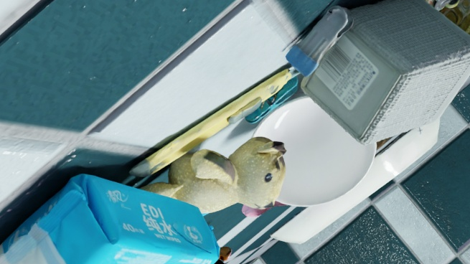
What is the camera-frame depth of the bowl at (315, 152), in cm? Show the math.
Edge pixels: (259, 123), (351, 189)
True size parallel to the image plane ≈ 10.6 cm
Apparent size = √((351 − 259)² + (189 − 123)²) = 113 px
Focal length ≈ 660 px
Distance = focal length × true size / apparent size = 660 × 10.6 / 113 = 61.9 cm
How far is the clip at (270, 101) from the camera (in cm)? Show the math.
Edge pixels: (248, 122), (299, 80)
True size parallel to the image plane ≈ 5.6 cm
Apparent size = √((299 − 248)² + (122 − 80)²) = 66 px
Distance = focal length × true size / apparent size = 660 × 5.6 / 66 = 56.0 cm
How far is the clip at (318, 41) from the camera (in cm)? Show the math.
Edge pixels: (292, 68), (349, 11)
True size parallel to the image plane ≈ 5.8 cm
Apparent size = √((349 − 292)² + (68 − 11)²) = 81 px
Distance = focal length × true size / apparent size = 660 × 5.8 / 81 = 47.3 cm
